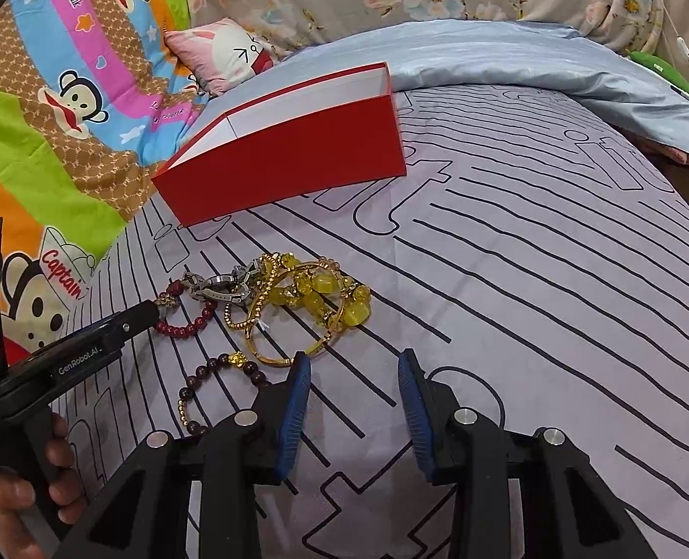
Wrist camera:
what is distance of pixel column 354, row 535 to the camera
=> 8.2 cm.
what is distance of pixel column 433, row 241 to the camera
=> 16.6 cm.
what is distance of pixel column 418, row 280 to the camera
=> 15.2 cm.
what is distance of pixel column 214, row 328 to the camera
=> 17.6 cm.
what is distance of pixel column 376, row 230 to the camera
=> 18.7 cm.
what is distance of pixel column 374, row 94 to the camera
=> 32.0 cm.
